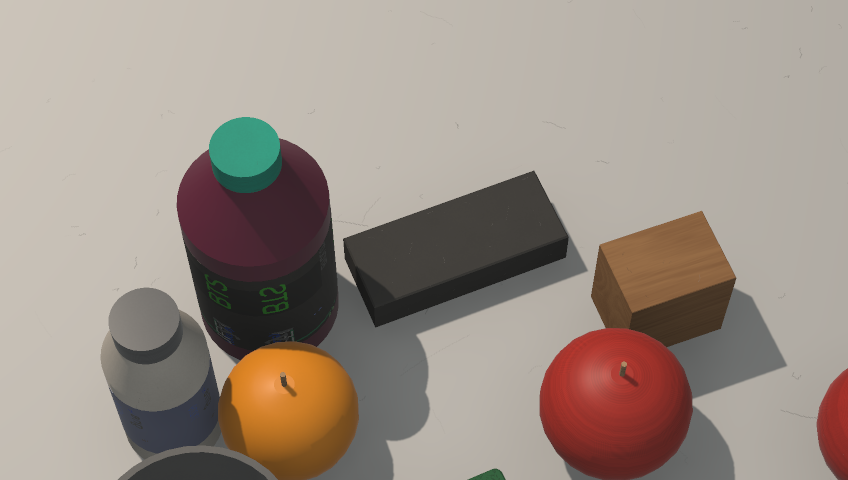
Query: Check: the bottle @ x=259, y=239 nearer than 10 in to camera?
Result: nope
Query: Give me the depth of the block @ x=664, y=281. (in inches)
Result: The estimated depth of the block @ x=664, y=281 from the camera is 33.3 in.
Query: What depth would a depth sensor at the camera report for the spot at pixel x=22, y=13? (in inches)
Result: Along the camera's viewing axis, the spot at pixel x=22, y=13 is 38.8 in out.
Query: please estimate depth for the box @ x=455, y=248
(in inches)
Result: The estimated depth of the box @ x=455, y=248 from the camera is 35.0 in.
